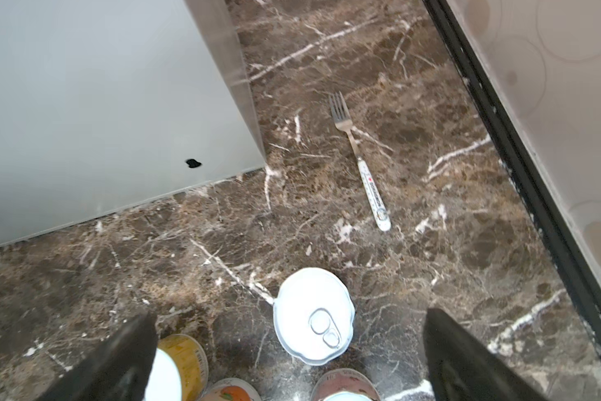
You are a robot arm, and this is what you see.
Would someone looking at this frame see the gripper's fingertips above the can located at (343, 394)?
yes
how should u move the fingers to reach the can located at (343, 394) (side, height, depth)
right by 4.7cm, then down by 17.6cm, then forward by 6.5cm
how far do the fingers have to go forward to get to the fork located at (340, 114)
30.5cm
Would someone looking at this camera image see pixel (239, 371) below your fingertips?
yes
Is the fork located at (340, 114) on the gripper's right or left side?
right
